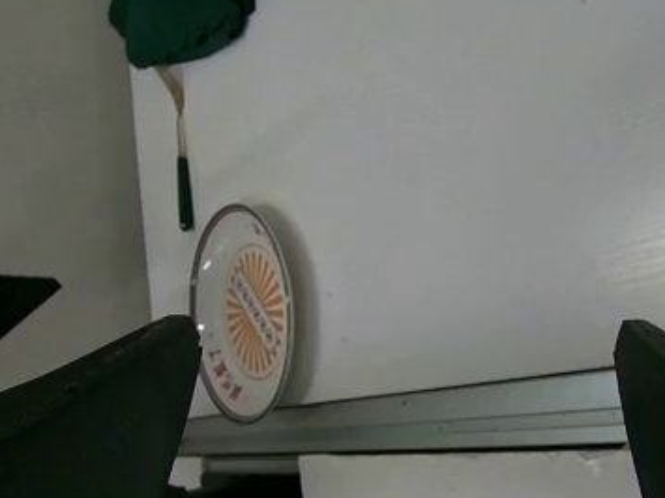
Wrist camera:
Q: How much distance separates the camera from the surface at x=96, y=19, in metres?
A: 1.044 m.
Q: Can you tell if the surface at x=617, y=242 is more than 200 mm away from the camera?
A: Yes.
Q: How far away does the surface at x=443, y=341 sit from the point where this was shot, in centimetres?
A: 48.2 cm.
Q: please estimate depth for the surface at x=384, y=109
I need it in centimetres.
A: 52.8 cm.
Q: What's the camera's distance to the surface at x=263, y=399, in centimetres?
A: 67.9 cm.
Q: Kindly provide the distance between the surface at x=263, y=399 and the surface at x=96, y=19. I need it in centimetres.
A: 63.3 cm.
